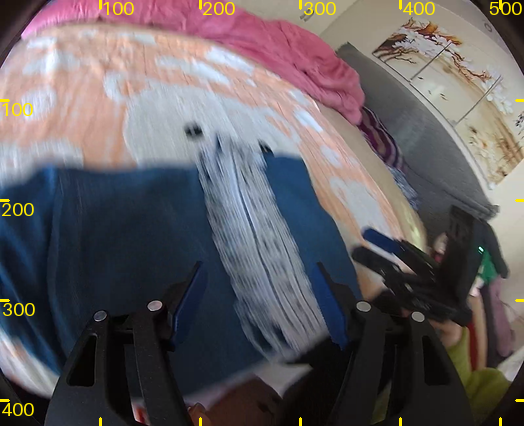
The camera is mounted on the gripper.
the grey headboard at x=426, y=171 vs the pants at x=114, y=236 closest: pants
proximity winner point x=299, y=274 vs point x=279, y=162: point x=299, y=274
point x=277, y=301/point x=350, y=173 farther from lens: point x=350, y=173
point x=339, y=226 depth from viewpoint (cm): 30
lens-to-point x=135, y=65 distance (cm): 23
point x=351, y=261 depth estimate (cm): 26
